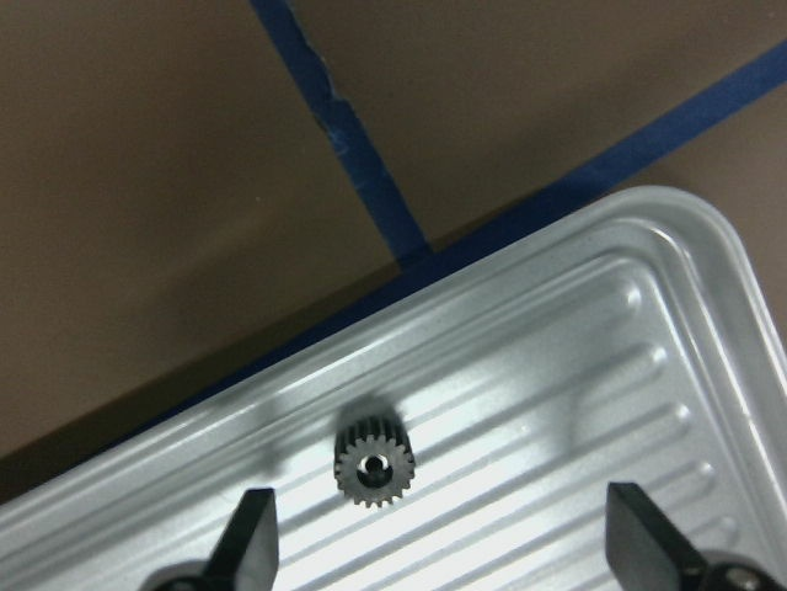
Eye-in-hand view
Question: Hey, is the ribbed metal tray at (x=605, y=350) within 9 centimetres of your fingertips right now? Answer yes or no.
Answer: yes

